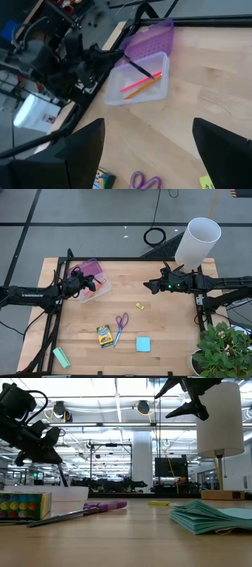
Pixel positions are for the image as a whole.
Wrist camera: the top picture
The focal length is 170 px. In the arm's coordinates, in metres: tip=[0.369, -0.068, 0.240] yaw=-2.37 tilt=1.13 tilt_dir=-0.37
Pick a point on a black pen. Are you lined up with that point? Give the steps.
Black pen: at (139, 68)
Spot straight below the gripper: (243, 175)
Error right in the picture ~ -0.157 m
Error up in the picture ~ 0.287 m
Picture right, in the arm's axes = (cos(yaw), sin(yaw)) = (cos(-2.37), sin(-2.37)) = (-0.717, -0.697)
Picture up, in the arm's axes = (-sin(yaw), cos(yaw)) = (0.697, -0.717)
Move = error right * picture right + error up * picture up = -0.157 * (-0.717, -0.697) + 0.287 * (0.697, -0.717) = (0.313, -0.096) m
Goal = tip + move = (0.369, -0.068) + (0.313, -0.096) = (0.682, -0.164) m
Length of the move = sqrt(0.313**2 + (-0.096)**2) = 0.327 m
Lined up (within 0.02 m)? 0.327 >= 0.02, so no
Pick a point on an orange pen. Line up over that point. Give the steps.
Orange pen: at (146, 85)
Spot straight below the gripper: (243, 175)
Error right in the picture ~ -0.166 m
Error up in the picture ~ 0.252 m
Picture right, in the arm's axes = (cos(yaw), sin(yaw)) = (cos(-2.37), sin(-2.37)) = (-0.717, -0.697)
Picture up, in the arm's axes = (-sin(yaw), cos(yaw)) = (0.697, -0.717)
Move = error right * picture right + error up * picture up = -0.166 * (-0.717, -0.697) + 0.252 * (0.697, -0.717) = (0.295, -0.065) m
Goal = tip + move = (0.369, -0.068) + (0.295, -0.065) = (0.664, -0.133) m
Length of the move = sqrt(0.295**2 + (-0.065)**2) = 0.302 m
Already lined up (within 0.02 m)? 0.302 >= 0.02, so no
